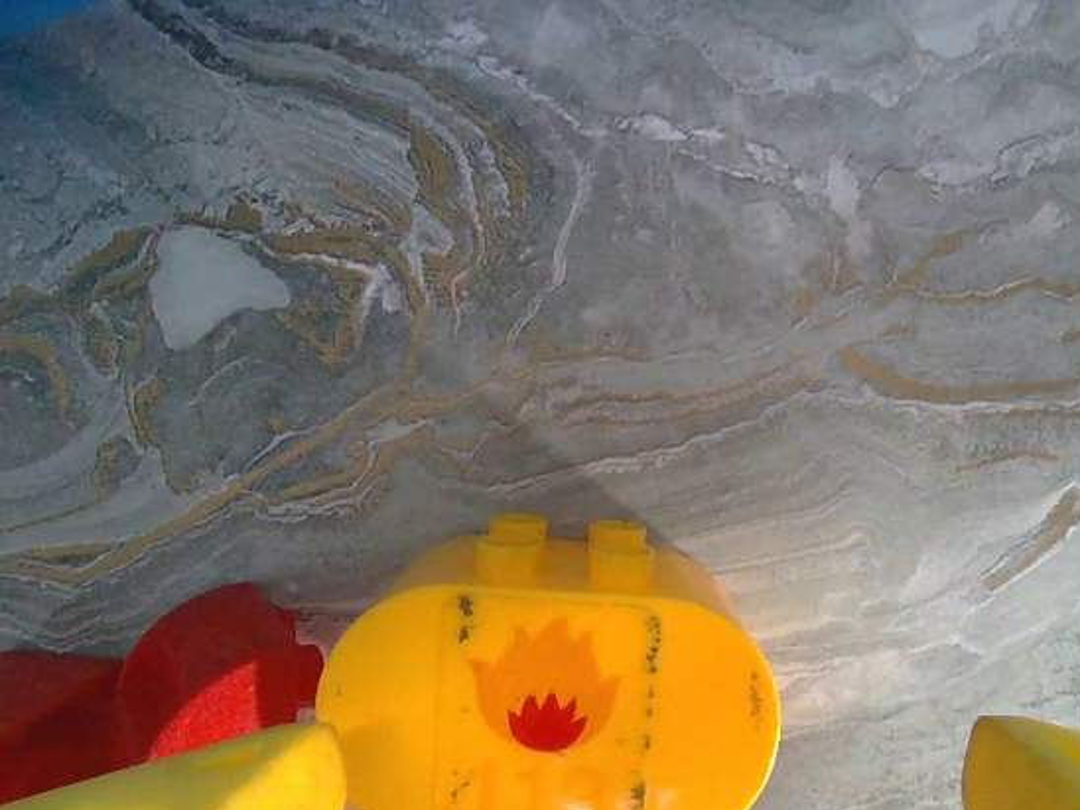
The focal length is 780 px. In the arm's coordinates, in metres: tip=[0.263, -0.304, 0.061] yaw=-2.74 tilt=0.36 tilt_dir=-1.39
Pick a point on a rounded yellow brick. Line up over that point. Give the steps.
Rounded yellow brick: pixel (548, 710)
Spot straight below the gripper: (643, 722)
Error right in the picture ≈ -0.012 m
Error up in the picture ≈ 0.002 m
Picture right, in the arm's axes = (cos(yaw), sin(yaw)) = (cos(-2.74), sin(-2.74)) = (-0.920, -0.391)
Picture up, in the arm's axes = (-sin(yaw), cos(yaw)) = (0.391, -0.920)
Move = error right * picture right + error up * picture up = -0.012 * (-0.920, -0.391) + 0.002 * (0.391, -0.920) = (0.012, 0.003) m
Goal = tip + move = (0.263, -0.304) + (0.012, 0.003) = (0.275, -0.301) m
Distance to move = sqrt(0.012^2 + 0.003^2) = 0.012 m
Lined up already (within 0.02 m)? 0.012 < 0.02, so yes
